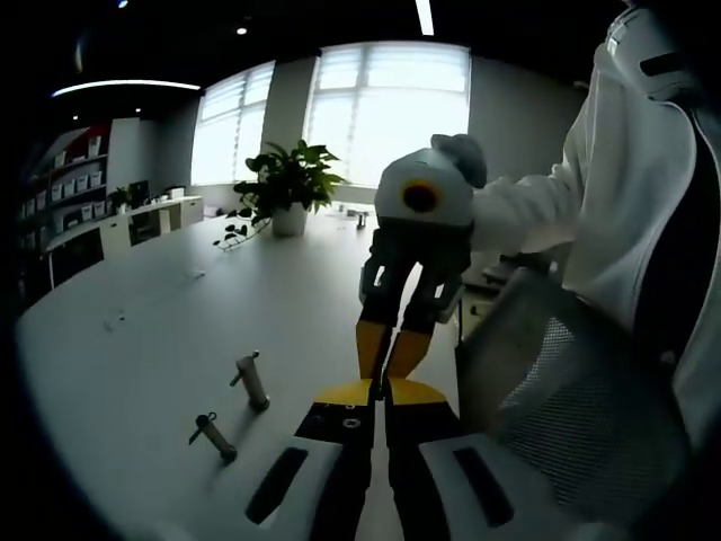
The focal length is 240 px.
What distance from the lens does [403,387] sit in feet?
0.345

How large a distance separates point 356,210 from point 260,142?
2039 millimetres

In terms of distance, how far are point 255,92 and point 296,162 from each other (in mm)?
2902

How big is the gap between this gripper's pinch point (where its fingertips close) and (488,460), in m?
0.075

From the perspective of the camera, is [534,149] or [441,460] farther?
[534,149]

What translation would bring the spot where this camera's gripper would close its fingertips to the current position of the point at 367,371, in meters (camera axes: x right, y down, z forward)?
(-0.009, 0.004, 0.033)

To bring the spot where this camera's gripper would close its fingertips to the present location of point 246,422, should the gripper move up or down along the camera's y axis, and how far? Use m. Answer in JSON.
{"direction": "down", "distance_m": 0.095}

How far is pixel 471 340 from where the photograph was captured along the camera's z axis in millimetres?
331

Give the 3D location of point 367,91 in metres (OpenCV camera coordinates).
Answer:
(-0.088, -1.982, 2.022)

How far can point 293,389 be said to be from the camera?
0.807 feet

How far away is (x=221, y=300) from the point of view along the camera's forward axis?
39.1 cm

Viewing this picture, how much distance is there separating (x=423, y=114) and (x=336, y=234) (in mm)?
1962

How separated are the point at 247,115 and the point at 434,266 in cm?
360.2

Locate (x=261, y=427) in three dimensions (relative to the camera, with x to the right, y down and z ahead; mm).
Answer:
(-117, 156, 188)

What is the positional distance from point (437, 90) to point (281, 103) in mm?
1823

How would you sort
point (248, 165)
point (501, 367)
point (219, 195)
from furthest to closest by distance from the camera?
1. point (219, 195)
2. point (248, 165)
3. point (501, 367)

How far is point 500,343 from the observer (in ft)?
0.943

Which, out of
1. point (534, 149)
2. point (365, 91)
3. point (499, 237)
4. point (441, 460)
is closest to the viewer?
point (441, 460)

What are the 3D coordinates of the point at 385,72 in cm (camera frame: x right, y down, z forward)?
(10.6, -219.3, 189.3)

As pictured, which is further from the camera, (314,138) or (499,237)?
(314,138)

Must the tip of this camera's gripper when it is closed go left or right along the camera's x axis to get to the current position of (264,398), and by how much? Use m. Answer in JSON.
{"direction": "left", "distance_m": 0.123}

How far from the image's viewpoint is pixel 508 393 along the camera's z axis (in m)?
0.240

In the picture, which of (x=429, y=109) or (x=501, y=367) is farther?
(x=429, y=109)

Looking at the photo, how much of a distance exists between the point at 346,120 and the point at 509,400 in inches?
107.59

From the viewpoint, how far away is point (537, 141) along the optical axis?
1.755 metres

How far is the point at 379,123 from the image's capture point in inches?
84.37

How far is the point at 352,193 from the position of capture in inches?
95.16
